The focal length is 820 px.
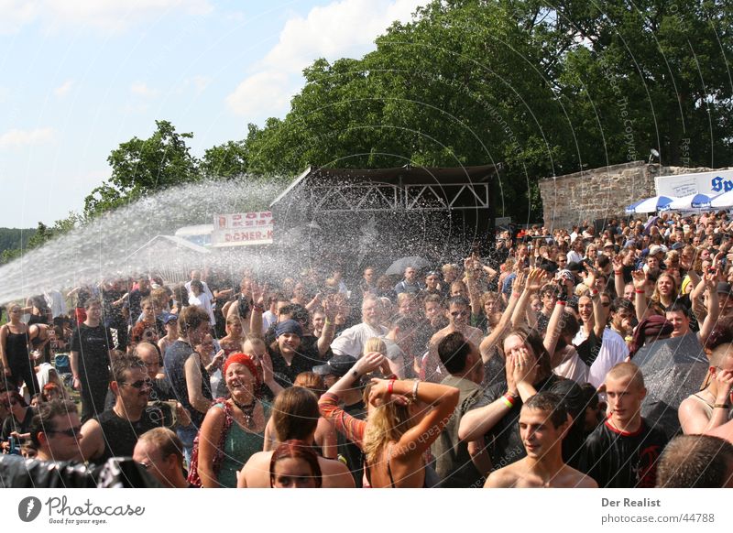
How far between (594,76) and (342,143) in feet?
15.0

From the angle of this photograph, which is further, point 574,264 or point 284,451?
point 574,264

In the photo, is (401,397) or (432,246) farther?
(432,246)

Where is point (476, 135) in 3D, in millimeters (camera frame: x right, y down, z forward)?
(1463, -1743, 10891)

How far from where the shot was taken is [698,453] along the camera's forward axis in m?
4.45

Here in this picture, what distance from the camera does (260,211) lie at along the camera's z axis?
675 inches

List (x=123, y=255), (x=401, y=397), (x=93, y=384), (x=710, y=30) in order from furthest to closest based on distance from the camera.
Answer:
(x=123, y=255), (x=93, y=384), (x=710, y=30), (x=401, y=397)

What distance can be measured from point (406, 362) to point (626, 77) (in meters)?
4.04

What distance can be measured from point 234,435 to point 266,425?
0.73ft

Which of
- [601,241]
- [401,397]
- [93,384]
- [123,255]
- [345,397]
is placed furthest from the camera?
[123,255]

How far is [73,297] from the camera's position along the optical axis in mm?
14523

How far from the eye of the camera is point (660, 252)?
13.0 meters

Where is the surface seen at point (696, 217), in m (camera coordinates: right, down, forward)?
(8.28, -1.23, 20.61)

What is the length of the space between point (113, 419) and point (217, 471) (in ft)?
3.35

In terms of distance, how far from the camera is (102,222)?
17781 mm

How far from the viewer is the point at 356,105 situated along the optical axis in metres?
11.0

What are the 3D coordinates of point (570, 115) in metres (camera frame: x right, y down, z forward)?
(2.48, -1.83, 9.98)

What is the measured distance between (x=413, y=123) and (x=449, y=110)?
24.7 inches

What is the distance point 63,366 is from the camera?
12.0m

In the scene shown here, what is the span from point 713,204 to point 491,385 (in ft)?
48.0

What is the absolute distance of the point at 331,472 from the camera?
4.93 meters

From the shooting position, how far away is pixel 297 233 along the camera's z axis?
1944 cm

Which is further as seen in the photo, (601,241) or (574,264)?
(601,241)
